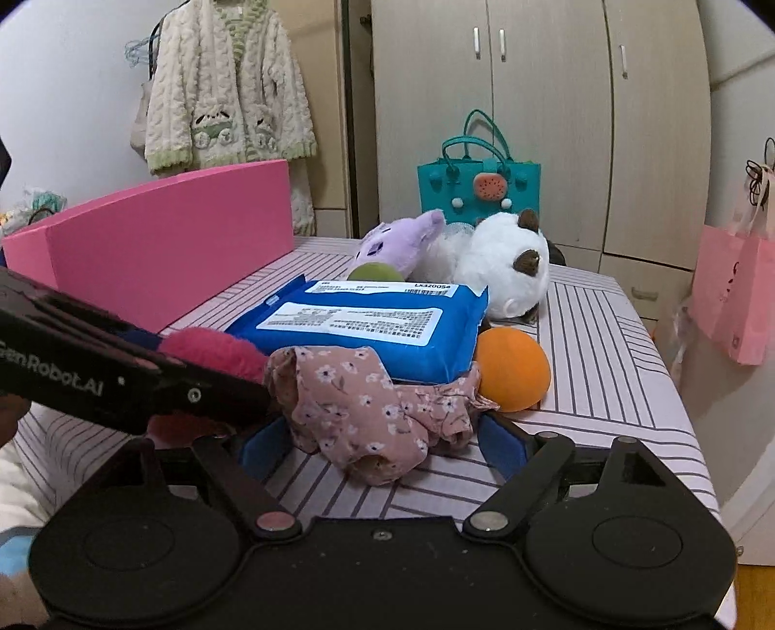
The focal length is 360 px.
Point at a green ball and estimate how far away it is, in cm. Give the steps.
Position in the image: (376, 271)
Endpoints: (351, 271), (399, 272)
Apparent span = √((399 - 351)² + (272 - 271)²) = 48 px
Real span ≈ 3.3 cm
Distance = focal length × real span / apparent span = 360 × 3.3 / 48 = 24.8 cm
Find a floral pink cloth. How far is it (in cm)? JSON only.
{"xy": [368, 417], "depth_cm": 10.8}
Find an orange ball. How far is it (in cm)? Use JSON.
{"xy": [513, 368], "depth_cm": 14.5}
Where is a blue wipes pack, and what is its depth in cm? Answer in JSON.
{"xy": [368, 325], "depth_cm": 15.9}
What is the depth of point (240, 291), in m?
0.314
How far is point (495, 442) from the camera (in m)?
0.113
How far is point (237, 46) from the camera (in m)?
0.770
